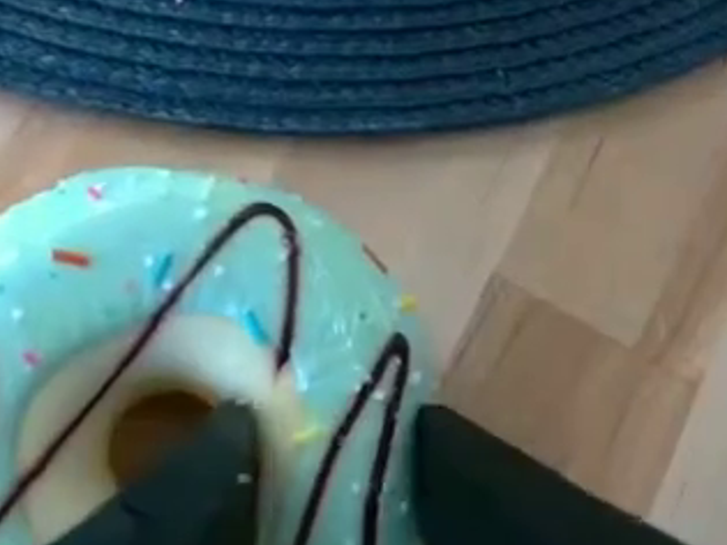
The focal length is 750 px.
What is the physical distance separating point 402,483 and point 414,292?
4.4cm

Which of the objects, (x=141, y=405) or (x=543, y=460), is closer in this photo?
(x=141, y=405)

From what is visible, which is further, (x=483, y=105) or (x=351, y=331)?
(x=483, y=105)

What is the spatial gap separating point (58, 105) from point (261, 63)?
39 mm

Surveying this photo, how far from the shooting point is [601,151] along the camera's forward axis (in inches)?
6.06

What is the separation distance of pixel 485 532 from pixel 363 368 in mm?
32

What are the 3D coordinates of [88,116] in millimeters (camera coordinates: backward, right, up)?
(-136, -51, 29)

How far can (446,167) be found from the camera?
5.79 inches

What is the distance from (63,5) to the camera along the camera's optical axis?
138 mm

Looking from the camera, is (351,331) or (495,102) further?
(495,102)

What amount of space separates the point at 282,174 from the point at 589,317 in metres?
0.06

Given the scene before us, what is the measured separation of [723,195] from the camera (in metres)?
0.16

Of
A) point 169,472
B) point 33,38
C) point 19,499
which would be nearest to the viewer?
point 169,472

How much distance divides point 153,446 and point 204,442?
2.8 centimetres

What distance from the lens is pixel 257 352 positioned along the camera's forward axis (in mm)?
104

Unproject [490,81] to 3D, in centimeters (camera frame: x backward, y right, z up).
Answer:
(-15.1, 2.4, 3.7)

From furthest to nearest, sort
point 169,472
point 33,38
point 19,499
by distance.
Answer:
point 33,38, point 19,499, point 169,472

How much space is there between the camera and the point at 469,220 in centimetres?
14.6

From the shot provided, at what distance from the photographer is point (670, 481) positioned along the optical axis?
5.57 inches

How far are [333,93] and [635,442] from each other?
0.282ft

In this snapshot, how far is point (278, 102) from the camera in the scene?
141mm

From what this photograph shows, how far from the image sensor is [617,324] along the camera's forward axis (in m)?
0.15

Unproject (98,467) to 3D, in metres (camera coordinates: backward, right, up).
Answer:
(-0.107, -0.040, -0.029)
